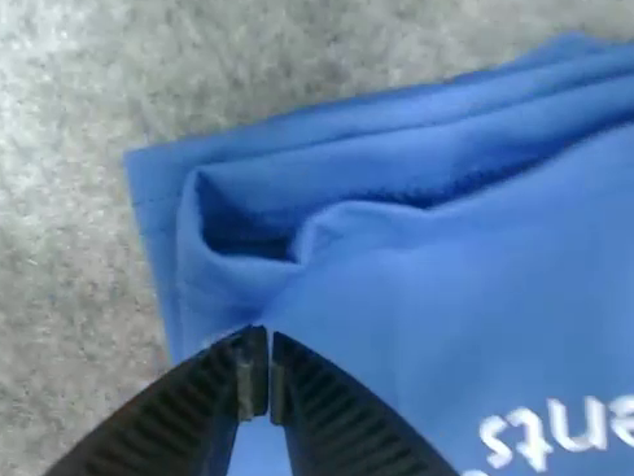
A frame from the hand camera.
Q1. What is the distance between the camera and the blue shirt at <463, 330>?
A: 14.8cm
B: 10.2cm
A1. A: 14.8cm

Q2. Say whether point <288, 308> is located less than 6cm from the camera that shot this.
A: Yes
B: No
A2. B: No

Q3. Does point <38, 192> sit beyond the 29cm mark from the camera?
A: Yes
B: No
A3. B: No

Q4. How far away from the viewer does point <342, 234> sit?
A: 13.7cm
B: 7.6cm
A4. A: 13.7cm

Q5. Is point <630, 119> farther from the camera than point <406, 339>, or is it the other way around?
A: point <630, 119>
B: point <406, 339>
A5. B: point <406, 339>

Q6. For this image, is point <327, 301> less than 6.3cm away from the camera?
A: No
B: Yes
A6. A: No

